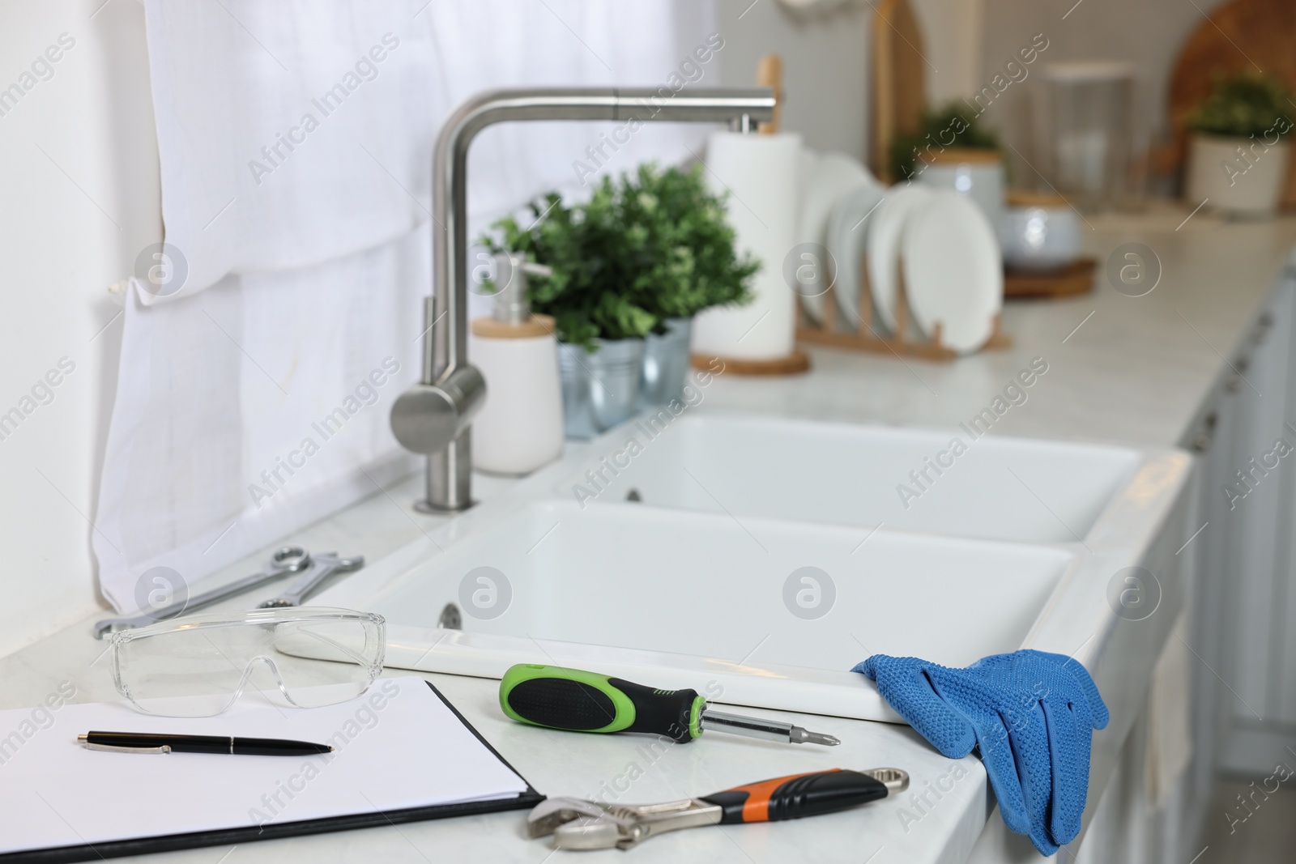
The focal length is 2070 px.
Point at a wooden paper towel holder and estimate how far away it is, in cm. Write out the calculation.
Position in the image: (797, 355)
Endpoints: (753, 373), (774, 54)
Size in pixels = sqrt((774 - 753)**2 + (373 - 54)**2) = 320 px
True size ~ 32.3 cm
Distance from the camera = focal length * true size / size in pixels = 2070 * 32.3 / 320 = 208.9 cm
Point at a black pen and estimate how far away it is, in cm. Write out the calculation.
Position in the image: (196, 745)
Endpoints: (77, 738), (330, 751)
Size in pixels = sqrt((330 - 77)**2 + (751 - 738)**2) = 253 px
True size ~ 13.9 cm
Distance from the camera = focal length * true size / size in pixels = 2070 * 13.9 / 253 = 113.7 cm
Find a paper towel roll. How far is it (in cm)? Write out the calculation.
Position in the image: (758, 236)
Endpoints: (751, 358), (761, 135)
Size in pixels = sqrt((761 - 751)**2 + (358 - 135)**2) = 223 px
True size ~ 22.1 cm
Distance from the camera = focal length * true size / size in pixels = 2070 * 22.1 / 223 = 205.1 cm
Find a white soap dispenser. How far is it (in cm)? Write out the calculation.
Position in the image: (516, 377)
Endpoints: (511, 253), (518, 473)
Size in pixels = sqrt((518 - 511)**2 + (473 - 253)**2) = 220 px
True size ~ 17.3 cm
Distance from the camera = focal length * true size / size in pixels = 2070 * 17.3 / 220 = 162.8 cm
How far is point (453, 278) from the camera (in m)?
1.497
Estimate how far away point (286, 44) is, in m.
1.445
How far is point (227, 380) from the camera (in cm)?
143.9
